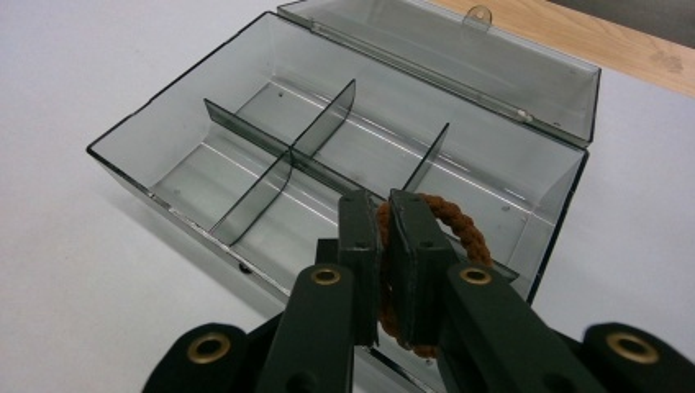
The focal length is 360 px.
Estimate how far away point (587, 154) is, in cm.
15.2
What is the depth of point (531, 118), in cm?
16.3
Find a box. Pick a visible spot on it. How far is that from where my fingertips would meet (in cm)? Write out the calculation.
Where the fingertips would meet: pixel (374, 223), depth ≈ 11.2 cm
Box: pixel (374, 95), depth ≈ 20.4 cm
Ahead = object depth - fingertip depth = 20.4 - 11.2 = 9.2 cm
Right of the fingertips ≈ 0.7 cm
Down from the fingertips ≈ -6.7 cm
Total distance = √(ahead² + right² + down²) = √(9.2² + 0.7² + (-6.7)²) = 11.4 cm
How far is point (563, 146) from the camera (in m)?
0.159
